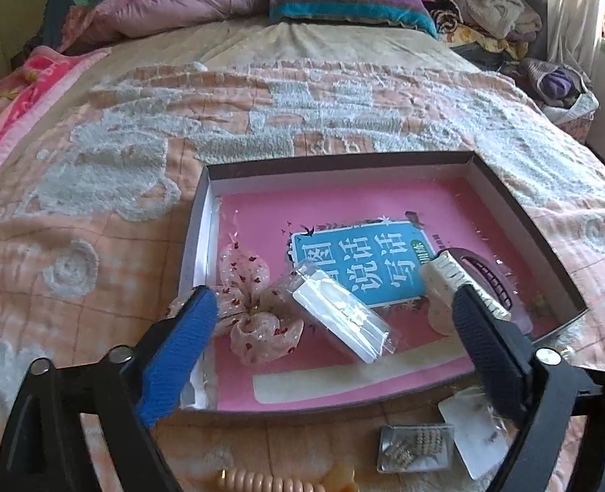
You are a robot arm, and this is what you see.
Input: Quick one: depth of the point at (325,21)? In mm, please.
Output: That's 887 mm.
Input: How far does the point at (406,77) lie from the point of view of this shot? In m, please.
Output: 0.553 m.
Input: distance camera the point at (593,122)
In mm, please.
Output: About 1081 mm from the camera.
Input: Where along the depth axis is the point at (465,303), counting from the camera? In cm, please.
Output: I'd say 9.6 cm.
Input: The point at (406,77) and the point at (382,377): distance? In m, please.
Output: Around 0.575 m, point to point.
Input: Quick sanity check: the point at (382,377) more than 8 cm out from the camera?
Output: Yes.
